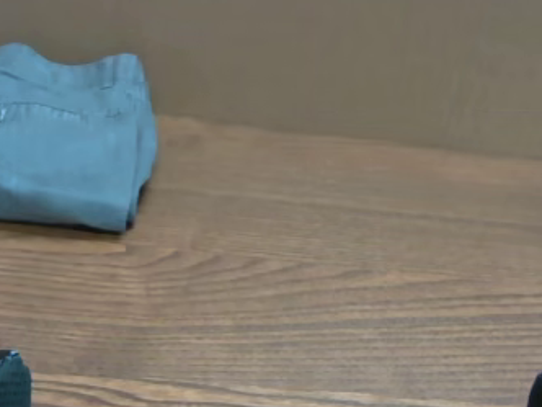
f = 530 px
The lateral shift required before the jaws line up with the denim is 0.23 m left.
Along the gripper's pointing direction, the denim lies ahead of the fingertips by 0.33 m.
